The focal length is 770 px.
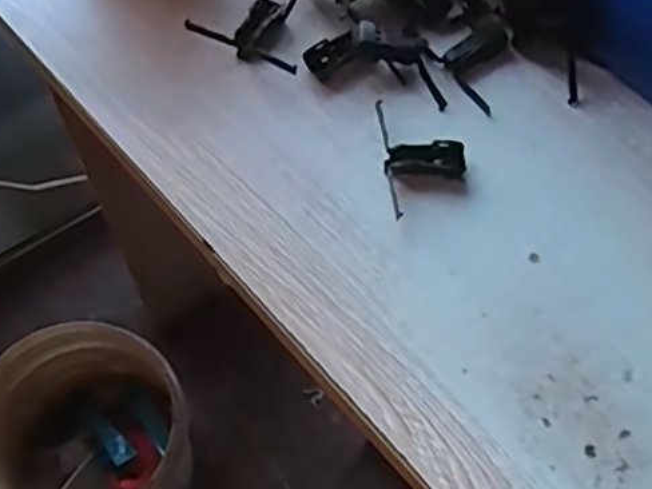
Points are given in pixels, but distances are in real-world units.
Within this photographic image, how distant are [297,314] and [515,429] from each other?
132 mm

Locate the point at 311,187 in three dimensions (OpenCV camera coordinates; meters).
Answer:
(-0.009, -0.035, 0.476)

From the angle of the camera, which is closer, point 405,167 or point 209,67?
point 405,167

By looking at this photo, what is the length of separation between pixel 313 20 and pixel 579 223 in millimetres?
228

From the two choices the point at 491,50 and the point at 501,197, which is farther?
the point at 491,50

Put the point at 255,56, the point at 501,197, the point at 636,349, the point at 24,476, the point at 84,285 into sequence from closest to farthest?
the point at 636,349
the point at 501,197
the point at 255,56
the point at 24,476
the point at 84,285

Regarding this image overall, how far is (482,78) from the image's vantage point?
51.9 cm

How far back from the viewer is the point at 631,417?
1.345 feet

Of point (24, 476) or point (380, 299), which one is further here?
point (24, 476)

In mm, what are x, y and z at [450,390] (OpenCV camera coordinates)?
(67, 79, 416)

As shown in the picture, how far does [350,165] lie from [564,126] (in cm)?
13.9

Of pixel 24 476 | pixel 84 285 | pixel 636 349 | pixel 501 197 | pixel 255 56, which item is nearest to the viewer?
pixel 636 349

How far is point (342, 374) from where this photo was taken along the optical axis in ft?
1.375

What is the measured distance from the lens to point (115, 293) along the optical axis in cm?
128.8

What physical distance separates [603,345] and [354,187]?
6.68 inches

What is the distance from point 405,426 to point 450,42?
0.261 metres

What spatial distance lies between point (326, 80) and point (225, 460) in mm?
778

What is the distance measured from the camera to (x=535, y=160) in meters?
0.485

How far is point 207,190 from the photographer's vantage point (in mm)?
469

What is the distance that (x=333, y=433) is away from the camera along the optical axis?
114.5 centimetres

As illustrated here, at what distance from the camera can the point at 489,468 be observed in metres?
0.396

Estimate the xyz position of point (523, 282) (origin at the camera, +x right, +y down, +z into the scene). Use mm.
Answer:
(113, 22, 449)

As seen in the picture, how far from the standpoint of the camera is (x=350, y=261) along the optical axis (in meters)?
0.454
